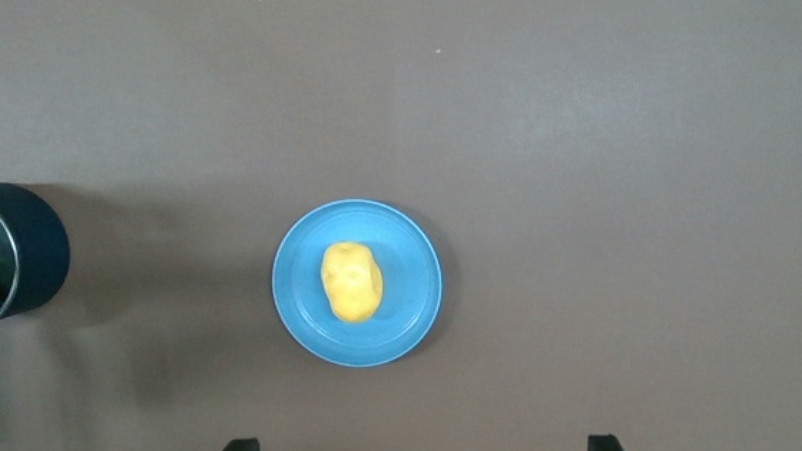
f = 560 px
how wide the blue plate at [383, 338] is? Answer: Around 19.7 centimeters.
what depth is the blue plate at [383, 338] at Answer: Around 65.5 centimeters.
